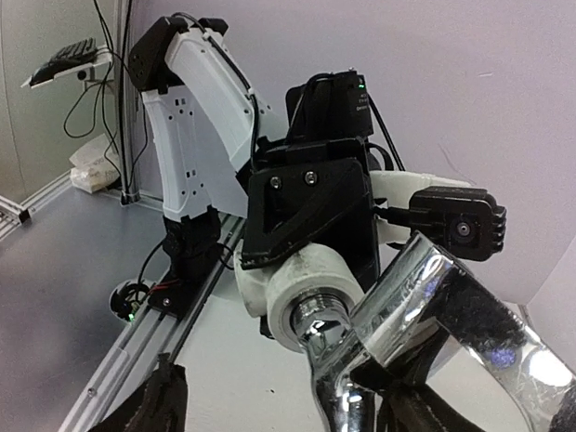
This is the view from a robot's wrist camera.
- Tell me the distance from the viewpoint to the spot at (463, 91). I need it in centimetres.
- Somewhere near 47.0 cm.
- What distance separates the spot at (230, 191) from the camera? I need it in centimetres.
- It's about 67.7 cm away.
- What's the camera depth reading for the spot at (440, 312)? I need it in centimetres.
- Estimated at 6.9 cm.
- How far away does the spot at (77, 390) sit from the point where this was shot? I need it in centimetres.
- Close to 33.8 cm.
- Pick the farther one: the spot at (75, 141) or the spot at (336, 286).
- The spot at (75, 141) is further away.
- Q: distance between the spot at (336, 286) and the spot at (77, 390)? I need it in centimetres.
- roughly 44.8 cm
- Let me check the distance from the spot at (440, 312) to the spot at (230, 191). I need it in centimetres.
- I'd say 63.3 cm.
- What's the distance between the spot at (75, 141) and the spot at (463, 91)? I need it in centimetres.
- Roughly 140.0 cm.
